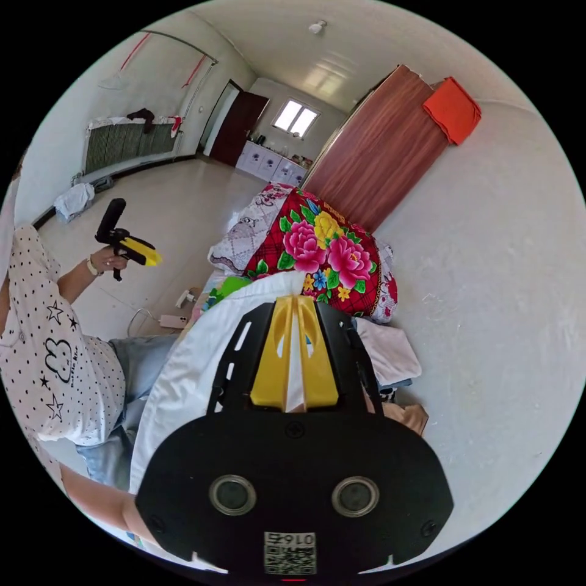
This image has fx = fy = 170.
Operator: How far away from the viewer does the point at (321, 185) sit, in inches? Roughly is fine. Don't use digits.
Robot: fifty inches
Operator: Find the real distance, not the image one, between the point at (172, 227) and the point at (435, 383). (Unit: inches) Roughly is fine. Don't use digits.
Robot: one hundred twelve inches
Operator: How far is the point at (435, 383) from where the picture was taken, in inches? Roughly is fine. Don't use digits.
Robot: twenty-eight inches
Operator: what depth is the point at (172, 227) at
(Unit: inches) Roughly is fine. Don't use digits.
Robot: sixty-seven inches
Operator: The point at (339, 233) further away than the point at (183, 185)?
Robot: no
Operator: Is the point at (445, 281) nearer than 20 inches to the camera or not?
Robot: no
